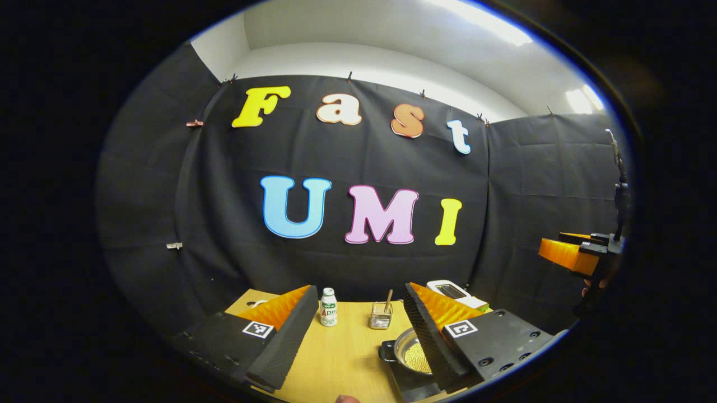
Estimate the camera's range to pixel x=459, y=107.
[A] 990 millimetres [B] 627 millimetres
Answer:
[A] 990 millimetres
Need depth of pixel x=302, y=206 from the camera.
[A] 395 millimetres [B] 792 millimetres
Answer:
[B] 792 millimetres
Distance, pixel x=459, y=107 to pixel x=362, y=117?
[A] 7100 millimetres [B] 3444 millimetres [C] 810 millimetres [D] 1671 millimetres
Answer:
[C] 810 millimetres
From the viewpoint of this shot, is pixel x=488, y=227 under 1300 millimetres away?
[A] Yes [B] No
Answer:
[A] Yes
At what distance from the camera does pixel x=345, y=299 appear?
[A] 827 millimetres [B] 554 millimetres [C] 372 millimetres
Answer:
[A] 827 millimetres
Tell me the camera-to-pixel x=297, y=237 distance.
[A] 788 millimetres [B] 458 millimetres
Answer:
[A] 788 millimetres
